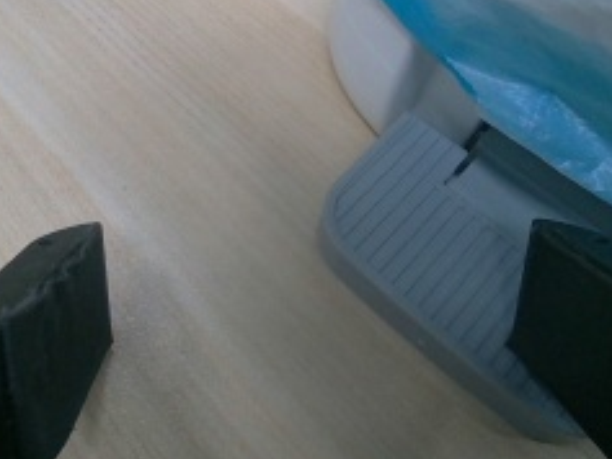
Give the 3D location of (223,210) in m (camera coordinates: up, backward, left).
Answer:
(0.004, -0.124, 0.019)

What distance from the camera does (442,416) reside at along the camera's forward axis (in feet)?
0.366

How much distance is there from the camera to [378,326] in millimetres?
118

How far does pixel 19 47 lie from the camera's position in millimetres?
134

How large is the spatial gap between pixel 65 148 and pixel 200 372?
0.060 meters

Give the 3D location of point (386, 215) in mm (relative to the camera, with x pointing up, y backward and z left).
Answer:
(3, -117, -16)

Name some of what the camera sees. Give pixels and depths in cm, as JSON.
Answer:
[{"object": "grey pedal", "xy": [437, 279], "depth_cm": 10.7}]

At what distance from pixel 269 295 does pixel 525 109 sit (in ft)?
0.194

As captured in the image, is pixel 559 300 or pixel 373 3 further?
pixel 373 3

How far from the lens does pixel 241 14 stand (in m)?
0.157

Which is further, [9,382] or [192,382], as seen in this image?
[192,382]

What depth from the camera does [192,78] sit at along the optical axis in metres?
0.141

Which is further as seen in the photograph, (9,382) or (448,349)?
(448,349)

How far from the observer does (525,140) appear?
10.0 cm

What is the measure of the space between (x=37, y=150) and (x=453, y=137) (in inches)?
3.67

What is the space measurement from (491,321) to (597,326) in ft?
0.065

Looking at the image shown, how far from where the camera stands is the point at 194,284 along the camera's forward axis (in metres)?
0.114

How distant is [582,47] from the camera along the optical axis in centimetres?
8.4
